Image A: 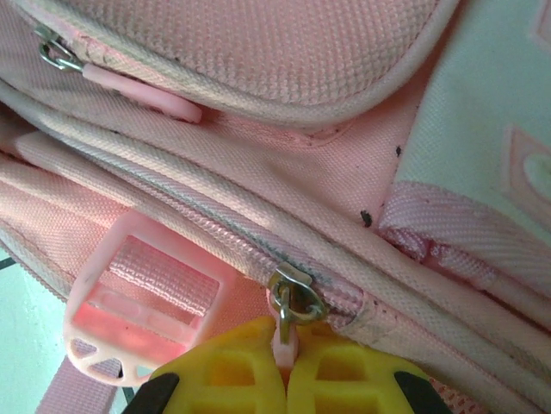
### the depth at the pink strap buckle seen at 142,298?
8.4 centimetres

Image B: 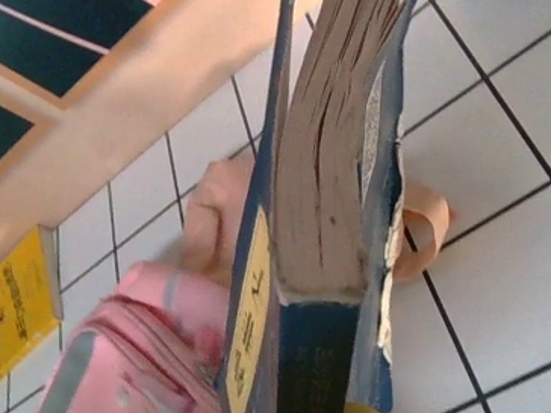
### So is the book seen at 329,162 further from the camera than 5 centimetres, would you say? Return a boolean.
true

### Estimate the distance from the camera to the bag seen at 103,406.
45.9 centimetres

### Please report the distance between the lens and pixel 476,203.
39.7 centimetres

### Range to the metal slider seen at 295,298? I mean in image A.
7.5 centimetres

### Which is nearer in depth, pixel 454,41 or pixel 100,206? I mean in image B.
pixel 454,41

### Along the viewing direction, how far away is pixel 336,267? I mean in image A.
7.2 centimetres

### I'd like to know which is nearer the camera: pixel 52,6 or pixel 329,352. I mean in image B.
pixel 329,352

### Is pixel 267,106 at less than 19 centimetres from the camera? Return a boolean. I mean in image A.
true

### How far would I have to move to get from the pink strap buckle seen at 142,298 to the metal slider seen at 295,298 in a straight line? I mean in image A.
3.8 centimetres

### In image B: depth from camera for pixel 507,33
43.2 centimetres

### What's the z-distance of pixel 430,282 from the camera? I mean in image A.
7.3 centimetres

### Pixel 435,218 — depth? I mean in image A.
7.5 centimetres

